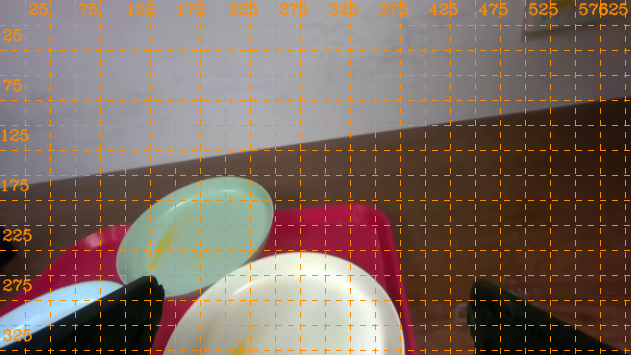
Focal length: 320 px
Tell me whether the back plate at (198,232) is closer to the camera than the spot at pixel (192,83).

yes

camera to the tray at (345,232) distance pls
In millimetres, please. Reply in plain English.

The camera is separated from the tray at (345,232) by 376 mm.

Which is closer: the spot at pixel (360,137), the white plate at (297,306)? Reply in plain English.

The nearer to the camera, of the spot at pixel (360,137) and the white plate at (297,306), is the white plate at (297,306).

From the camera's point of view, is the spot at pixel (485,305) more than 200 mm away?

no

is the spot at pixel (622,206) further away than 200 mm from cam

yes

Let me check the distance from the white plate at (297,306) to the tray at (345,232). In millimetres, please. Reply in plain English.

The distance separating the white plate at (297,306) and the tray at (345,232) is roughly 114 mm.

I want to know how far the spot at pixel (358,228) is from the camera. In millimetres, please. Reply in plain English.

As far as I can tell, the spot at pixel (358,228) is 378 mm from the camera.

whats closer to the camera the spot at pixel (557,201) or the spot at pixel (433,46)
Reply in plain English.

In the comparison between the spot at pixel (557,201) and the spot at pixel (433,46), the closer to the camera is the spot at pixel (557,201).

